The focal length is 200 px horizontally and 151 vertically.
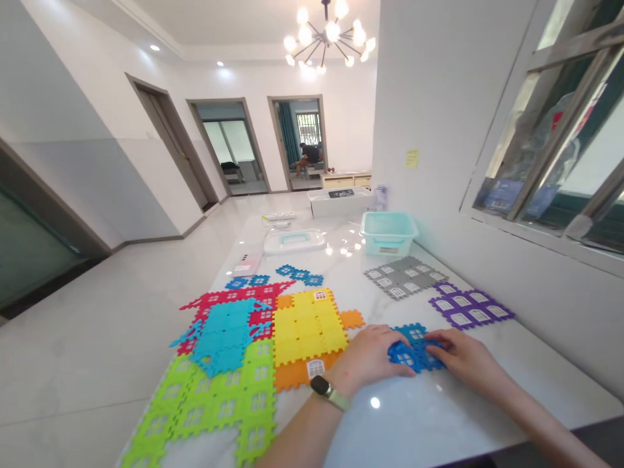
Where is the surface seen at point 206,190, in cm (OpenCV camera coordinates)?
(-190.1, -105.1, 385.0)

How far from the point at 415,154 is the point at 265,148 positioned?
377.4 cm

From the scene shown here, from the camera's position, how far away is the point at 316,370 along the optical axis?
362mm

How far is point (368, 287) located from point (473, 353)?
26.7cm

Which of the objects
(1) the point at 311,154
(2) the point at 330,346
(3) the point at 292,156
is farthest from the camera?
(3) the point at 292,156

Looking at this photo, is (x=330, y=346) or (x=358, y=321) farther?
(x=358, y=321)

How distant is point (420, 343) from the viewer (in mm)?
373

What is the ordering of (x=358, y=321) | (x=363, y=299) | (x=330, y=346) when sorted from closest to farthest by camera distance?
(x=330, y=346), (x=358, y=321), (x=363, y=299)

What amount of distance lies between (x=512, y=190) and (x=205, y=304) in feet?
2.719

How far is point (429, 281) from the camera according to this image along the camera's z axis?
1.743 feet

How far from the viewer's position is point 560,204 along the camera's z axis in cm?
37.7

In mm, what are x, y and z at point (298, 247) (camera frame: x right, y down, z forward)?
(-48, 68, 792)

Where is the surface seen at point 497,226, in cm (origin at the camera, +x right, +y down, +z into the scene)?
(41.0, -2.2, 40.6)

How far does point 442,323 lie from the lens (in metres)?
0.409

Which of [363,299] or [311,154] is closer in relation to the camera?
[363,299]

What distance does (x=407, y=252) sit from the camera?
2.133 ft

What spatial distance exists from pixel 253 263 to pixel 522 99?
82.9 cm

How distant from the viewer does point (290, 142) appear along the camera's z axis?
6.530 m

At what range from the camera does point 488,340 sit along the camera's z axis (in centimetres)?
36.7

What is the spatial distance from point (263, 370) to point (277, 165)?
4.246m

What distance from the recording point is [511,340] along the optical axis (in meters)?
0.357

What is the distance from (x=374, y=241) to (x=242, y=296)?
0.440m

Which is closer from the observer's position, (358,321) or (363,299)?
(358,321)
